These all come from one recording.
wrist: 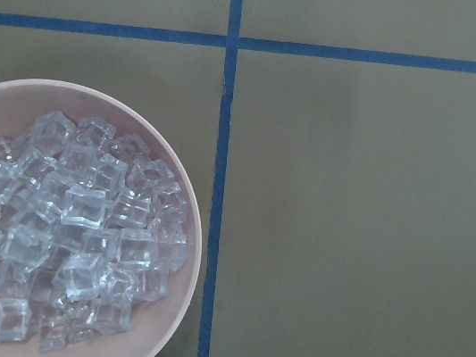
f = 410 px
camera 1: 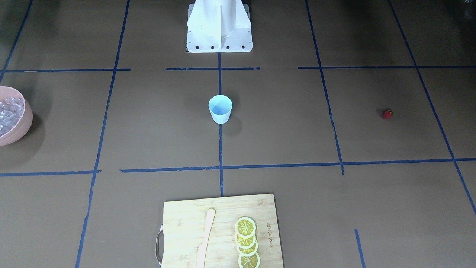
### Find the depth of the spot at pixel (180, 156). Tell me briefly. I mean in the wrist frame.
The spot at pixel (180, 156) sits about 35.4 cm away.

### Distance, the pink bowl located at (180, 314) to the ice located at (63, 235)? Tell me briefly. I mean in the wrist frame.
Around 10.6 cm.

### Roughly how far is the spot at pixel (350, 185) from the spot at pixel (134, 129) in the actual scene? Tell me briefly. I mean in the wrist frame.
They're about 19.1 cm apart.

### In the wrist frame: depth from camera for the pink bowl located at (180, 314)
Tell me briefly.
It's 26.0 cm away.

